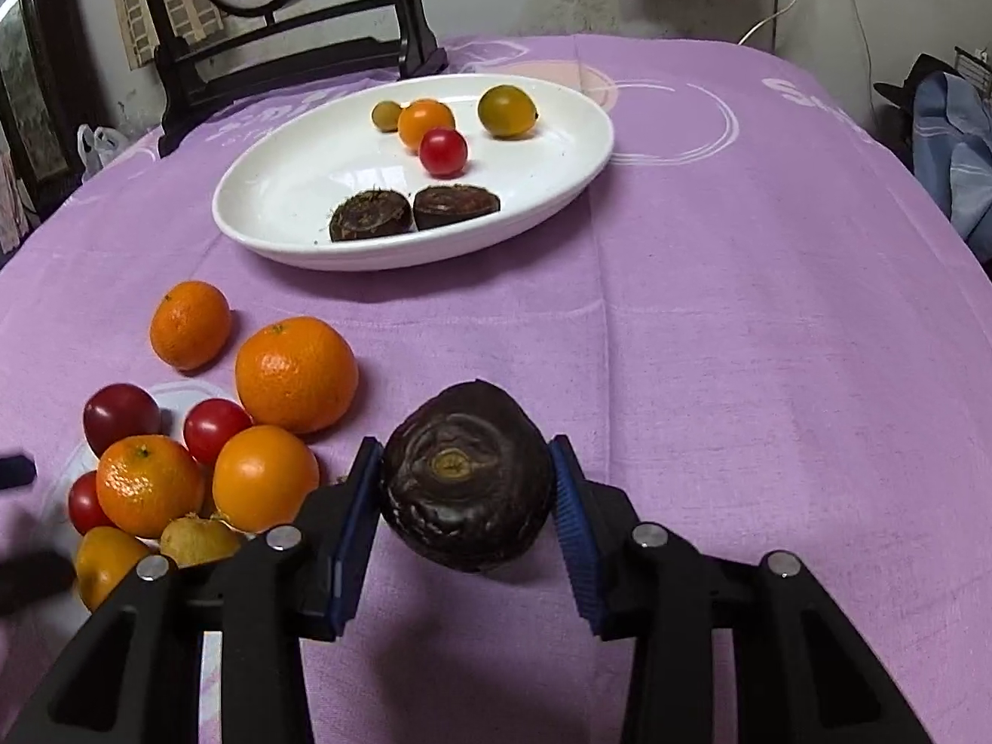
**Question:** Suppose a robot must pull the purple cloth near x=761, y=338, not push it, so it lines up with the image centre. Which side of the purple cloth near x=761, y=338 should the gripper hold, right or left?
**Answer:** Left

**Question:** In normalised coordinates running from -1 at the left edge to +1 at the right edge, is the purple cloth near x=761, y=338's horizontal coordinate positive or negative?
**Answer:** Positive

